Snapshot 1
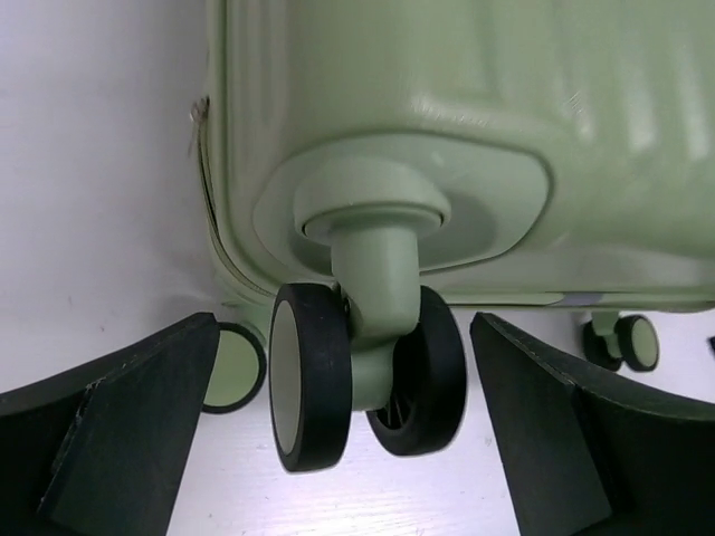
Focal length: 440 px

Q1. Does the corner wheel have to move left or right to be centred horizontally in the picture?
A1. right

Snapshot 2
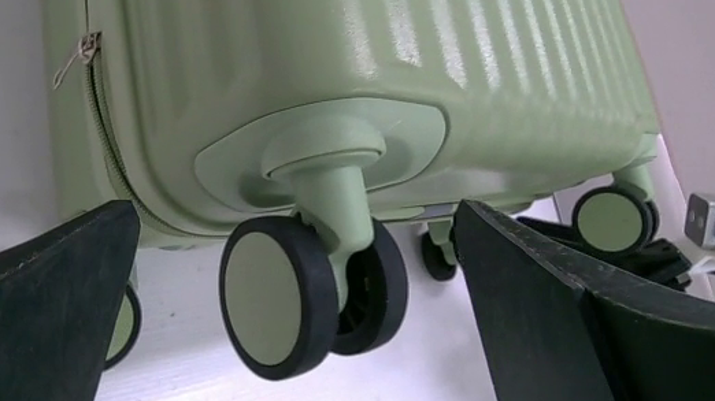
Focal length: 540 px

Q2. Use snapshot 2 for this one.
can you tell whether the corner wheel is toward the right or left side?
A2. right

